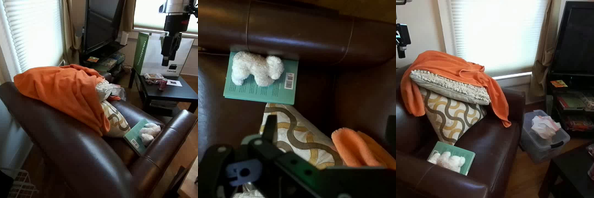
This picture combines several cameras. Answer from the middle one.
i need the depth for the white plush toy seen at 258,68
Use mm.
645 millimeters

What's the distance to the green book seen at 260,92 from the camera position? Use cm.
69.4 centimeters

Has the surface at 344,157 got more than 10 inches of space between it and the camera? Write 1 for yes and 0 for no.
1

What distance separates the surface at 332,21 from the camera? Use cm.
55.4 centimeters

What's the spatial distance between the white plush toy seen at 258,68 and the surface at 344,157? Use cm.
37.1 centimeters

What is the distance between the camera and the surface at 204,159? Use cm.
9.8 centimeters

